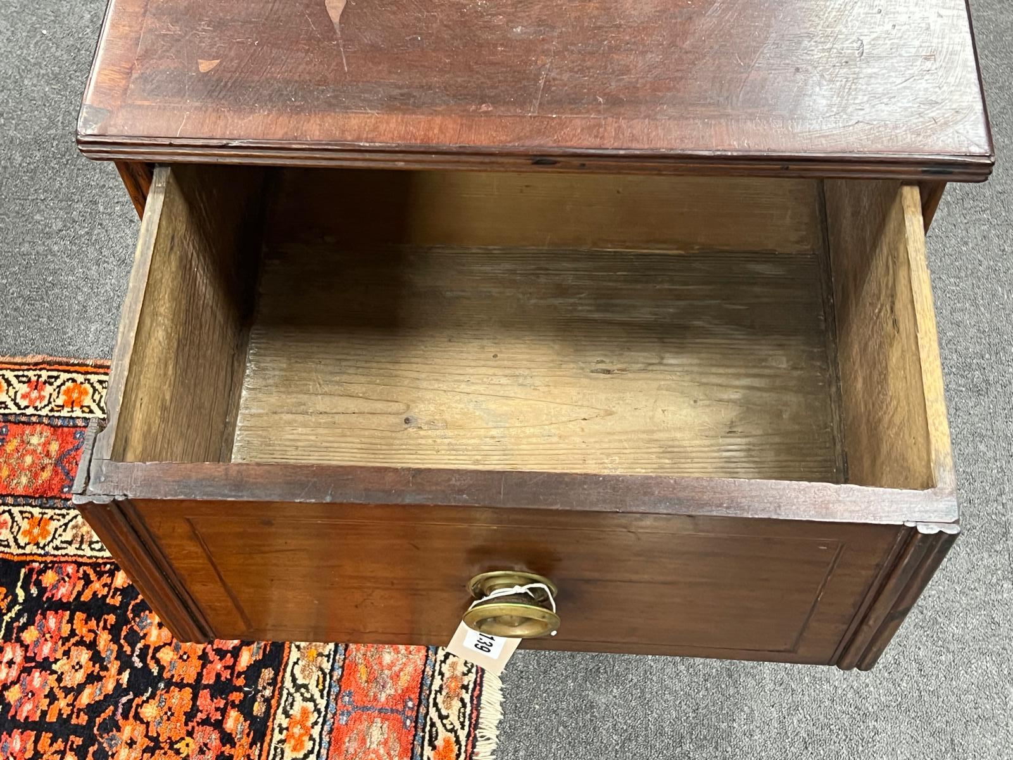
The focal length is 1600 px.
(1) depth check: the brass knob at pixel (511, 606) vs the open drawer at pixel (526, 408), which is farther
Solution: The open drawer
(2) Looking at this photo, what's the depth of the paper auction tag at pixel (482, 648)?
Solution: 83.2cm
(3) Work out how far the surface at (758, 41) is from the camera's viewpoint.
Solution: 78.6cm
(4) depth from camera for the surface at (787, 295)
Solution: 94.5cm
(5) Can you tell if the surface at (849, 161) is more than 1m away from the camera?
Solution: No
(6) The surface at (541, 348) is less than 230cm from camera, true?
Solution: Yes
